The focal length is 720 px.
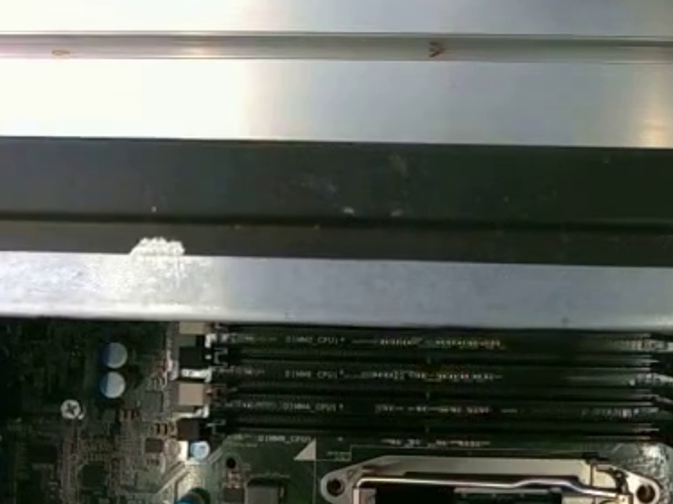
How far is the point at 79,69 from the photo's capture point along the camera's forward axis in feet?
0.844

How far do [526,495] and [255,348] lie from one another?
92 mm

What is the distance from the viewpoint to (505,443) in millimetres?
214

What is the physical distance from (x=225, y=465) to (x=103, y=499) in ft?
0.128

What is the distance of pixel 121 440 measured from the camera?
0.729 feet

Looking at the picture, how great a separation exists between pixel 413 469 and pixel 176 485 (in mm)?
72

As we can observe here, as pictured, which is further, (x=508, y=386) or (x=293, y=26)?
(x=293, y=26)

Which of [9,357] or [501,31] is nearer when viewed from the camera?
[9,357]

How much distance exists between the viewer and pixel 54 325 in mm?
226

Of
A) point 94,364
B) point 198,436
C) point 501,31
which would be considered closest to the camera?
point 198,436

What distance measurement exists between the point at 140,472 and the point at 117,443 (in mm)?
11

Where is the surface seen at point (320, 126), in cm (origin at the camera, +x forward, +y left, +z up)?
(25.2, 0.6, 4.4)

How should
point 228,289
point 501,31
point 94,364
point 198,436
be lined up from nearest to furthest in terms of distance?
point 228,289 → point 198,436 → point 94,364 → point 501,31

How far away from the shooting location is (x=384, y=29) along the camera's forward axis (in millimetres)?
253

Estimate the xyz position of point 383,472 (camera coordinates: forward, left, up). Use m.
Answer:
(0.215, -0.014, -0.066)

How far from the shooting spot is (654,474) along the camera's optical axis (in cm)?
21.2

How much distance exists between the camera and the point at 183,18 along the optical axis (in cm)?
25.7

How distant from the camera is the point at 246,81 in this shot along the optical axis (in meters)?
0.255

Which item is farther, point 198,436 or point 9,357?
point 9,357

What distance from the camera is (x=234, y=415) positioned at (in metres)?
0.218

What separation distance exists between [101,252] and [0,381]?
16.9cm

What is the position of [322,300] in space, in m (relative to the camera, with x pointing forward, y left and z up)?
(0.073, 0.001, -0.005)
